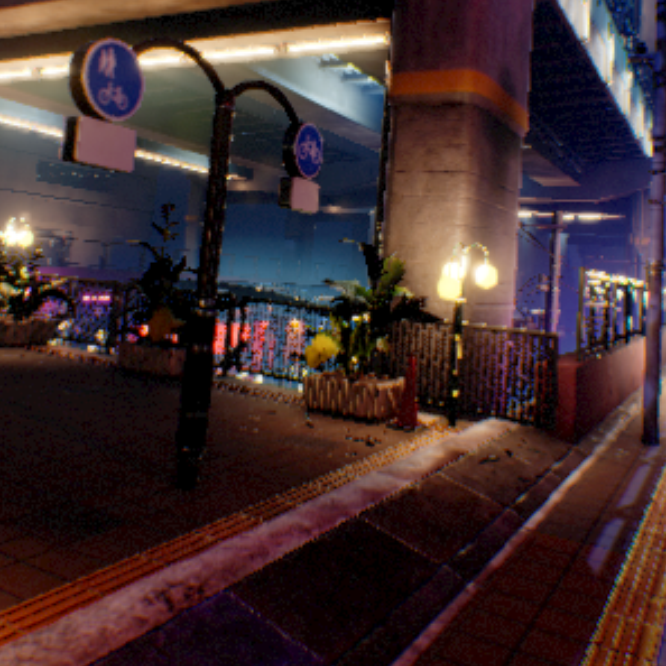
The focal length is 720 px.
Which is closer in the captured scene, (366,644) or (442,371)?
(366,644)

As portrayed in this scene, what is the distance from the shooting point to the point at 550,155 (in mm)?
33107

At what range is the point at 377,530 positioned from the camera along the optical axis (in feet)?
17.9

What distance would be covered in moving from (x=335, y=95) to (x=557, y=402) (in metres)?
18.9

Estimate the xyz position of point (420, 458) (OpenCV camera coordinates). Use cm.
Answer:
(83, 113, 732)

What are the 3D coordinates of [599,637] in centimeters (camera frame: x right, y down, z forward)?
(152, 167, 459)

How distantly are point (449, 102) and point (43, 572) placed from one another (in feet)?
28.0

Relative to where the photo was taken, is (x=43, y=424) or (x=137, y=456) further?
(x=43, y=424)

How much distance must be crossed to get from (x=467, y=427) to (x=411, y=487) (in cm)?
314

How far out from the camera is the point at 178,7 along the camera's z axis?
13.5 metres

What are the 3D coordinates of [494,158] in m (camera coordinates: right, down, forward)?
(2.60, -2.86, 11.31)

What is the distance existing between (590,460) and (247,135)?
34.0 metres

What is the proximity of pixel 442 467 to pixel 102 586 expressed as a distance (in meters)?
3.74

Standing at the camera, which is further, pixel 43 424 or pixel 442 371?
pixel 442 371

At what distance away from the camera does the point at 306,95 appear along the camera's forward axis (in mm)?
23798

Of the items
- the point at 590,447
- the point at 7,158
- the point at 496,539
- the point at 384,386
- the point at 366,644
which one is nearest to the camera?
the point at 366,644

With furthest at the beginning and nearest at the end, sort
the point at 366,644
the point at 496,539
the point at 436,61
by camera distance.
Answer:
the point at 436,61, the point at 496,539, the point at 366,644

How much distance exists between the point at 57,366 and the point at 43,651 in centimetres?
815

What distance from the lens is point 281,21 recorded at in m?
12.7

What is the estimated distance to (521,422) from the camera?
953 cm

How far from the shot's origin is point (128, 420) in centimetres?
799

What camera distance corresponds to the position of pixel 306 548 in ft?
16.0

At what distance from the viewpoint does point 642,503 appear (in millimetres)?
7455
